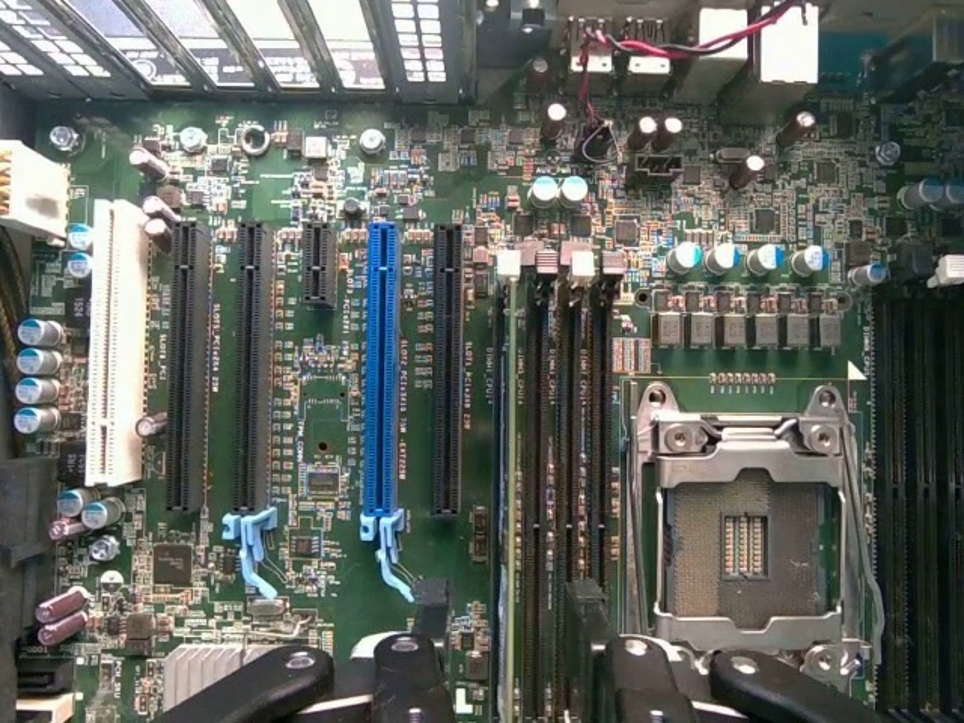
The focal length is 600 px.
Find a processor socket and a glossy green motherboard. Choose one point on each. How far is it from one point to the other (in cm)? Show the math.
Processor socket: pixel (746, 527), depth: about 19.0 cm
Glossy green motherboard: pixel (333, 601), depth: about 18.9 cm
Gap in the image plane: about 13.5 cm
Depth gap = 19.0 - 18.9 = 0.1 cm
Total distance = sqrt(gap in the image plane^2 + depth gap^2) = sqrt(13.5^2 + 0.1^2) = 13.5 cm
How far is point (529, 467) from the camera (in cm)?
19.0
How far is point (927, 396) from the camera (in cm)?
19.1
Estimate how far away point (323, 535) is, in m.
0.190
